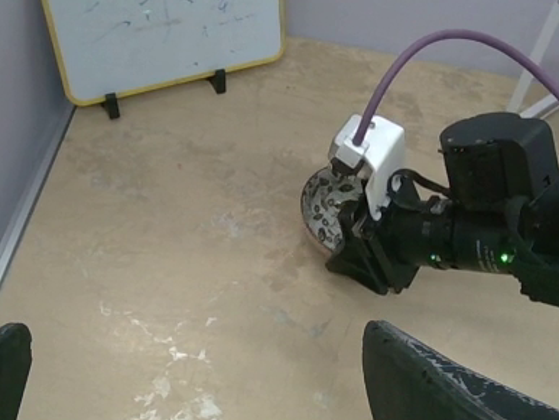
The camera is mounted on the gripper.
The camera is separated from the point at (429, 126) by 77.5 centimetres.
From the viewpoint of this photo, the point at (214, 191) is 65.9 centimetres away.
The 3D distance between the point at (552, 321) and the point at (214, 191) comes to 40.2 centimetres.
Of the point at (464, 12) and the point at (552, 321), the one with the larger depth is the point at (464, 12).
